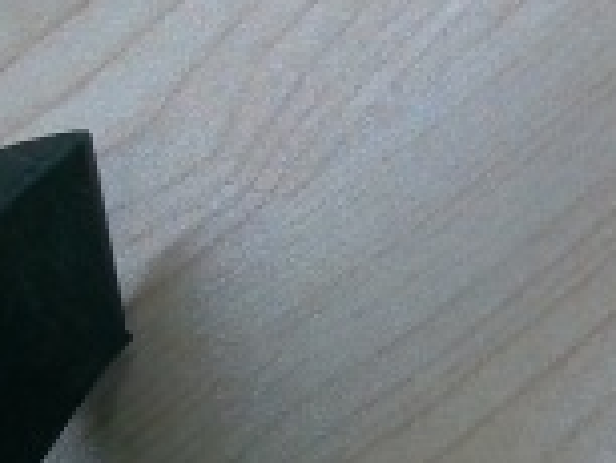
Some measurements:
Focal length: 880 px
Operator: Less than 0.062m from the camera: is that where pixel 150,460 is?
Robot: no
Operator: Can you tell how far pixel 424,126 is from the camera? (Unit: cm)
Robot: I'd say 10.3cm.
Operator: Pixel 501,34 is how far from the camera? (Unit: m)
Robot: That's 0.105m.
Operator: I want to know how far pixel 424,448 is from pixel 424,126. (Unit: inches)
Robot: Roughly 1.5in.
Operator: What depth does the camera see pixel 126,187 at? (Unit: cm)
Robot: I'd estimate 10.7cm.
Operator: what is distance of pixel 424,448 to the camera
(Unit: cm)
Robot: About 9.0cm from the camera.
